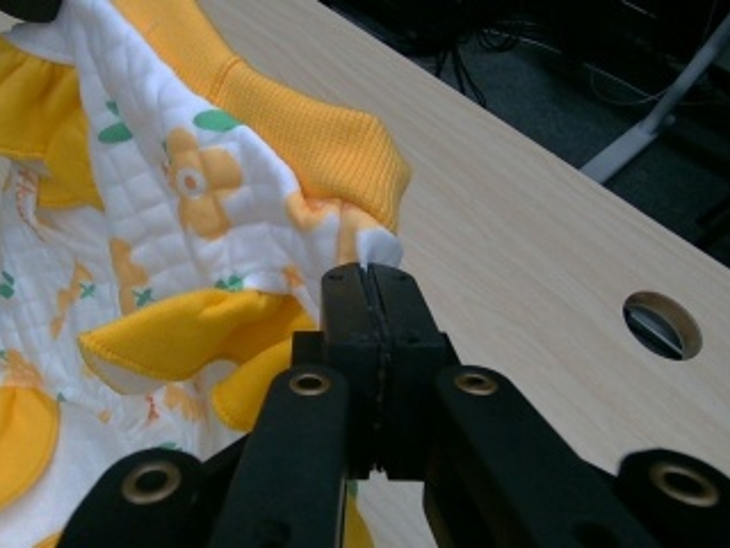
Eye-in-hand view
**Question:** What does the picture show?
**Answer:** A black robot gripper is over a desk beside a white quilted garment with yellow trim and a floral print.

**Question:** How far away does the garment at pixel column 181, row 229 sit from the point where this was shot? Write numbers in words.
**Answer:** One hundred twenty-five millimetres

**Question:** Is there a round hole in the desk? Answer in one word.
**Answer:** Yes

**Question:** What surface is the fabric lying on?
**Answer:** It is lying on a light wood-grain tabletop.

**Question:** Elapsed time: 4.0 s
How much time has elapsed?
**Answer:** The elapsed time is 4.0 s.

